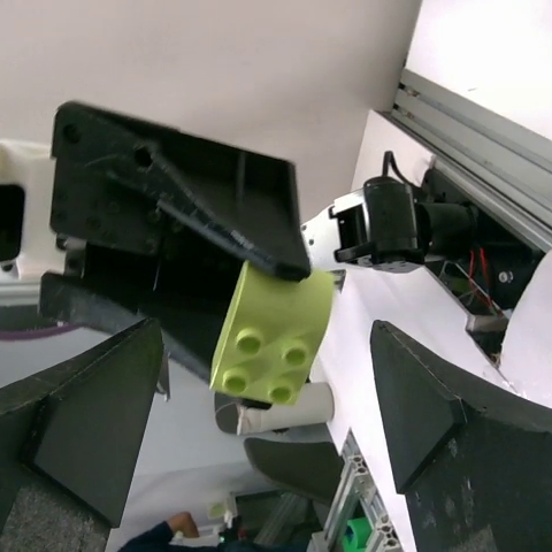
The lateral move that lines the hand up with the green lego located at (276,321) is 0.4 cm right.
